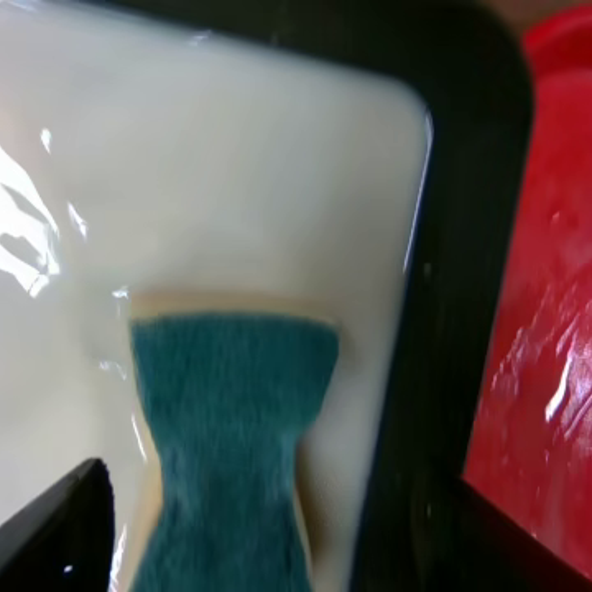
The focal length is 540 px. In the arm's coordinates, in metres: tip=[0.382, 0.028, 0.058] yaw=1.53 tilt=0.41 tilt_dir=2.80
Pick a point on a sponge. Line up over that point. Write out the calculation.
Sponge: at (235, 362)
Going straight down, the gripper lands at: (240, 422)
Gap right in the picture ≈ -0.002 m
Gap up in the picture ≈ 0.015 m
Picture right, in the arm's axes = (cos(yaw), sin(yaw)) = (cos(1.53), sin(1.53)) = (0.041, 0.999)
Picture up, in the arm's axes = (-sin(yaw), cos(yaw)) = (-0.999, 0.041)
Move = gap right × picture right + gap up × picture up = -0.002 × (0.041, 0.999) + 0.015 × (-0.999, 0.041) = (-0.015, -0.001) m
New position = tip + move = (0.382, 0.028) + (-0.015, -0.001) = (0.367, 0.027) m
Distance to move = √((-0.015)² + (-0.001)²) = 0.015 m
Lined up already (within 0.02 m)? 0.015 < 0.02, so yes
